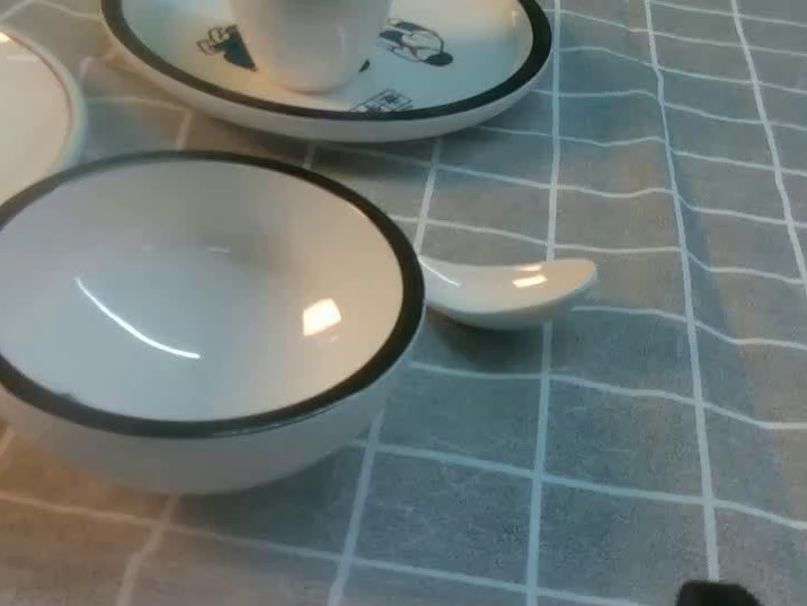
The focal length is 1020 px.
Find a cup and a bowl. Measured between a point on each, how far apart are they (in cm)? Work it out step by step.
Cup: pixel (312, 7), depth ~ 38.8 cm
Bowl: pixel (187, 287), depth ~ 29.1 cm
Gap across the image ~ 11.8 cm
Depth gap = 38.8 - 29.1 = 9.7 cm
Distance = sqrt(gap across the image**2 + depth gap**2) = sqrt(11.8**2 + 9.7**2) = 15.3 cm
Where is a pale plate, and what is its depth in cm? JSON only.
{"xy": [462, 46], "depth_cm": 46.2}
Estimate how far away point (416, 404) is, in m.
0.307
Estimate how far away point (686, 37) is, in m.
0.514
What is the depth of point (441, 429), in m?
0.301
